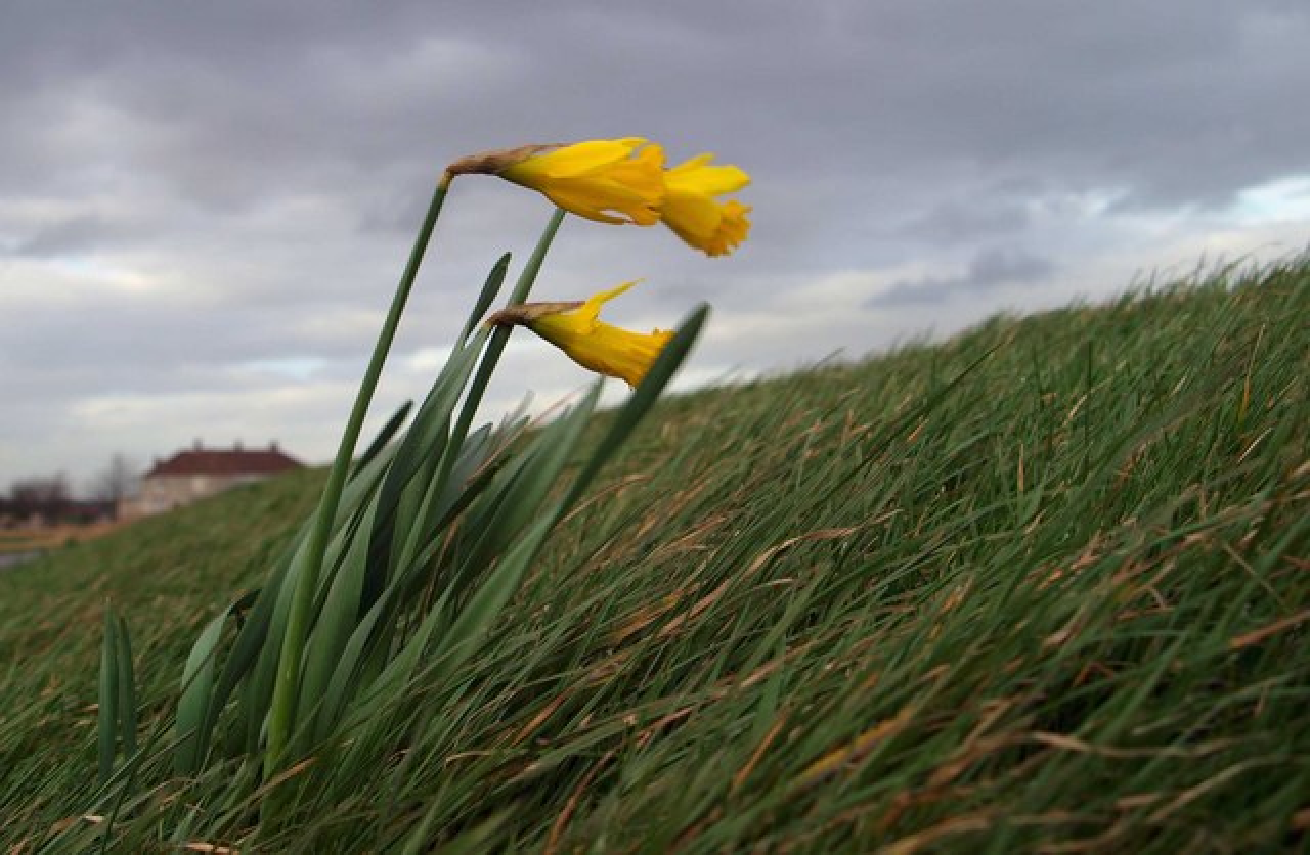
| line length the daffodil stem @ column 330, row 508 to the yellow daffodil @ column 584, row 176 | 7 inches. |
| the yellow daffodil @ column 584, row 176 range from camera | 29 inches. |
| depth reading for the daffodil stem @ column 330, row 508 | 31 inches. |
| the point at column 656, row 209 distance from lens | 29 inches. |
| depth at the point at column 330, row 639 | 33 inches. |
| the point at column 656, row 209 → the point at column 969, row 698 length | 9 inches. |
